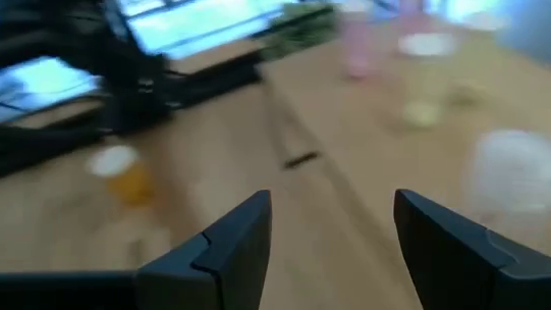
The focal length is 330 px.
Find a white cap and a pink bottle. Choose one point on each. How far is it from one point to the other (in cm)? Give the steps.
White cap: at (111, 161), depth ≈ 37.6 cm
Pink bottle: at (355, 7), depth ≈ 24.6 cm
Difference across the image ≈ 28.8 cm
Depth difference = 37.6 - 24.6 = 13.0 cm
Total distance = √(difference across the image² + depth difference²) = √(28.8² + 13.0²) = 31.6 cm
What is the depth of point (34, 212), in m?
0.423
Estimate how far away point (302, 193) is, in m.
0.389
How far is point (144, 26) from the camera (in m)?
2.994
